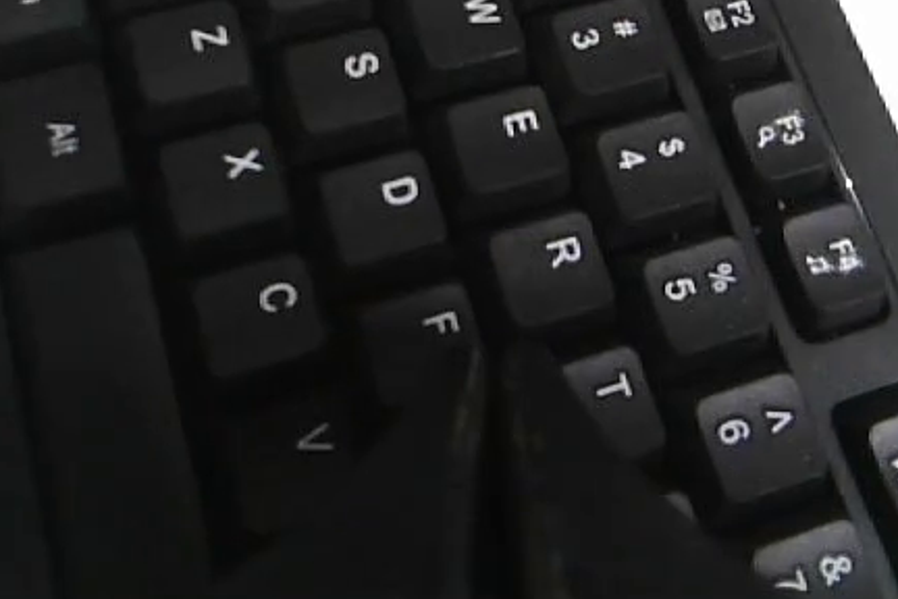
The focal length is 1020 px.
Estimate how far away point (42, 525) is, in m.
0.123
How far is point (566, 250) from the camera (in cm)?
13.6
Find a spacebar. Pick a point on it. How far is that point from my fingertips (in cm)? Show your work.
Where the fingertips would meet: at (492, 475), depth ≈ 12.0 cm
Spacebar: at (113, 456), depth ≈ 12.3 cm
Forward = object depth - fingertip depth = 12.3 - 12.0 = 0.3 cm
Right of the fingertips ≈ -4.5 cm
Down from the fingertips ≈ -0.2 cm
Total distance = √(forward² + right² + down²) = √(0.3² + (-4.5)² + (-0.2)²) = 4.5 cm
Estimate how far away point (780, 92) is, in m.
0.146
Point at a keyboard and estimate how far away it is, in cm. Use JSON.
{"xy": [287, 71], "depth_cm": 14.0}
